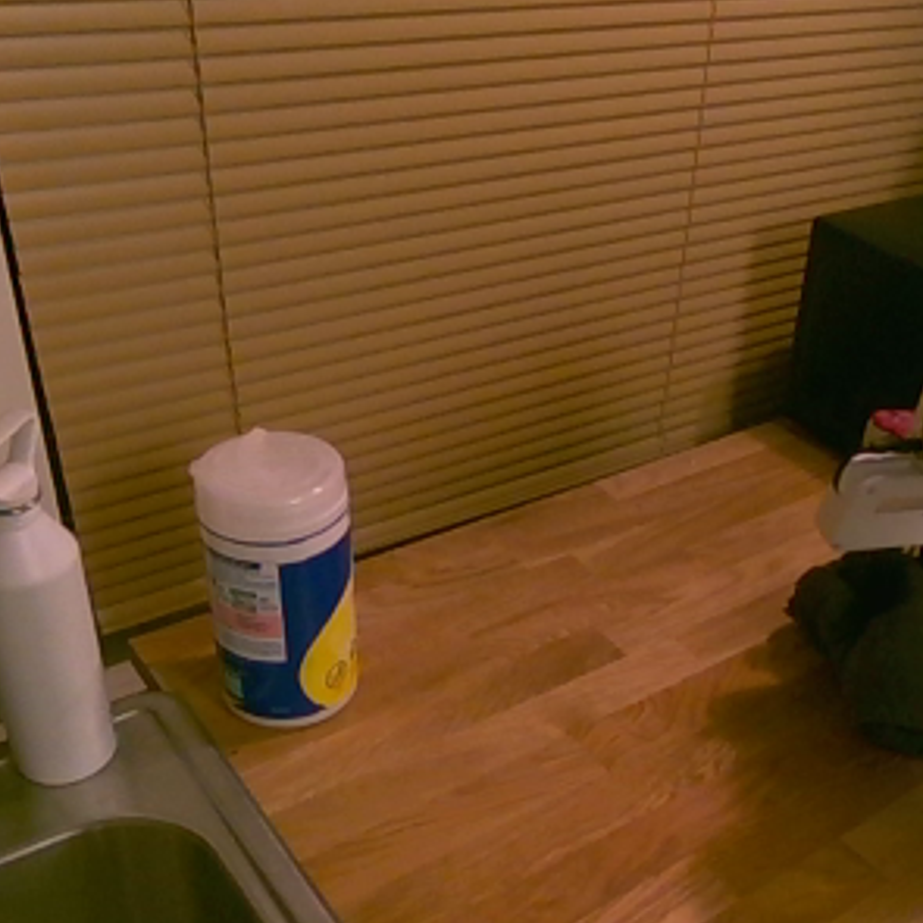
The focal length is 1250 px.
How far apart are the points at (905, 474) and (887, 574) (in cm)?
12.3
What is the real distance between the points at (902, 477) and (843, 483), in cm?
4.5
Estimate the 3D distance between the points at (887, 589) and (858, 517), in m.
0.12
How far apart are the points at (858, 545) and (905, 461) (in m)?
0.08
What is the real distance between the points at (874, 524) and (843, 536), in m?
0.03
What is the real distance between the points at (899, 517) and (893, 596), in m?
0.10
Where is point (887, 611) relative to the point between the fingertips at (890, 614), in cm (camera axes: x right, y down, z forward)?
-0.8, -0.4, -2.3
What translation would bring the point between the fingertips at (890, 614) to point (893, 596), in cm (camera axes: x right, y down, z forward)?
-0.5, -1.8, -3.5
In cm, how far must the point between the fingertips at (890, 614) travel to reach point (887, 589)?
4.5
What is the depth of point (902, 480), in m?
0.94
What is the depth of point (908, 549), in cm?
100.8
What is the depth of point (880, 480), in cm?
93.3
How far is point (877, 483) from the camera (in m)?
0.93
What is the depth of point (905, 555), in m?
1.01
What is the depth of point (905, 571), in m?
1.03
